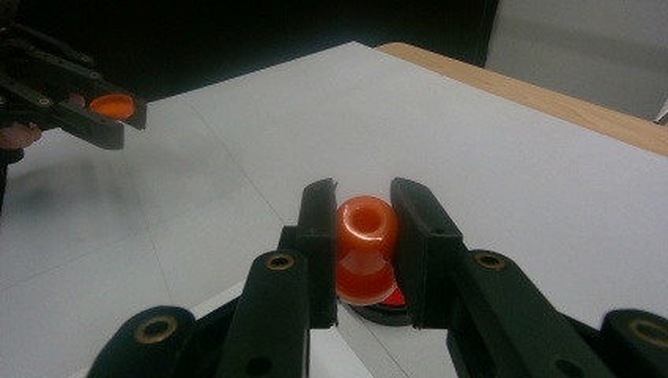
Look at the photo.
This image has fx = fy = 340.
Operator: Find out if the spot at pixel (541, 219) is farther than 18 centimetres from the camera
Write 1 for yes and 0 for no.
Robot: 1
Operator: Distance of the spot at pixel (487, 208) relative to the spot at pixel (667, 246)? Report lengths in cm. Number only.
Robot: 11
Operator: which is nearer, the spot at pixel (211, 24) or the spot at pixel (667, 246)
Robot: spot at pixel (667, 246)
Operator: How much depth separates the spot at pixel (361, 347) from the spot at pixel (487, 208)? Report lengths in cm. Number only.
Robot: 7
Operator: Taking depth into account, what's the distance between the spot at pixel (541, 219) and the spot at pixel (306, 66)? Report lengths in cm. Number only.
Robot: 38
